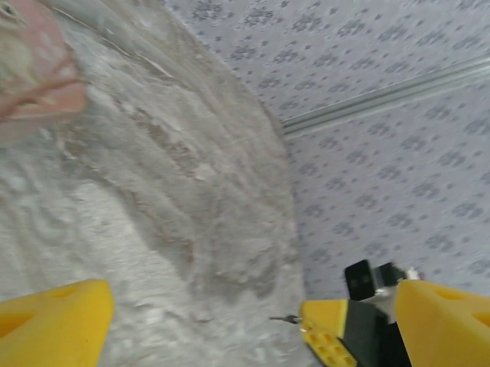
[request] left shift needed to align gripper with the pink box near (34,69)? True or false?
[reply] true
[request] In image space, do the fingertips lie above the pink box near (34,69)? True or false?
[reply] false
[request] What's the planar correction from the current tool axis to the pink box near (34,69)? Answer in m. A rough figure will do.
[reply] 0.12 m left and 0.06 m up
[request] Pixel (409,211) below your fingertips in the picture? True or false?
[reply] false
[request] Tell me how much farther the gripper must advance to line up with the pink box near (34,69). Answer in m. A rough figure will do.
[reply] 0.11 m
